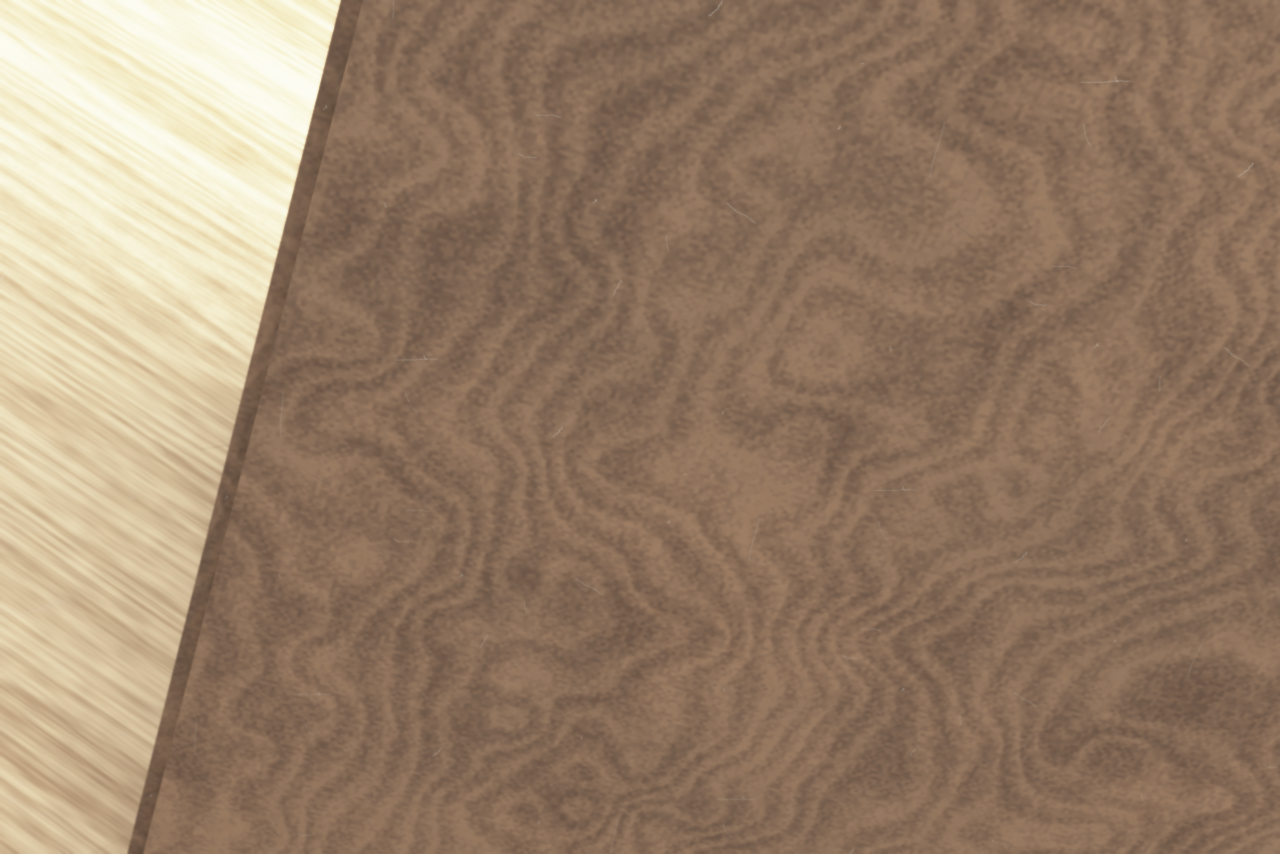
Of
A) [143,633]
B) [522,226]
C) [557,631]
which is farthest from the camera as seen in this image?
[143,633]

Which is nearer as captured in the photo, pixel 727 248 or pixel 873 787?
pixel 727 248

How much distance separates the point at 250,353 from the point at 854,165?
524 mm

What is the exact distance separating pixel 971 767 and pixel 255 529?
0.153 metres

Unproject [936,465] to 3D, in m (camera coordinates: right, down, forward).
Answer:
(0.054, 0.007, 0.399)

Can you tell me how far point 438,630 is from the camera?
432mm

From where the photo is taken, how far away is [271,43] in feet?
3.338

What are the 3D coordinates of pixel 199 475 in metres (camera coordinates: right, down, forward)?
(-0.159, 0.017, 0.792)

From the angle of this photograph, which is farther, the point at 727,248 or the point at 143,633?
the point at 143,633

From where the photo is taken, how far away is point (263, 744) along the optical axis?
0.456m

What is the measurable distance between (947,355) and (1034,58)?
0.196ft

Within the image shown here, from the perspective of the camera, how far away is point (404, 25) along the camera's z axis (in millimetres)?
348

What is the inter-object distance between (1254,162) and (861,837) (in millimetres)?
177

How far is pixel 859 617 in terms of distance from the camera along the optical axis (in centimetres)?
42.5

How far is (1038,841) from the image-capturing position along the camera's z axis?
1.519 ft

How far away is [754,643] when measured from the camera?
1.412 feet

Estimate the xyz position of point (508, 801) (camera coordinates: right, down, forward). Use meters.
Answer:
(-0.028, 0.079, 0.463)

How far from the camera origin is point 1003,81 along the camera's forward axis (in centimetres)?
34.9

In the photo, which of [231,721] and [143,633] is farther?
[143,633]

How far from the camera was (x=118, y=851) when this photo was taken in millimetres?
662

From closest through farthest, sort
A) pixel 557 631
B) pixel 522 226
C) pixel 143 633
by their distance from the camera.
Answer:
pixel 522 226 → pixel 557 631 → pixel 143 633

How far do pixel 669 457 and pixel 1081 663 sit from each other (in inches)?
3.73

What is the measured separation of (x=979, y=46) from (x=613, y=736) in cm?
17.1
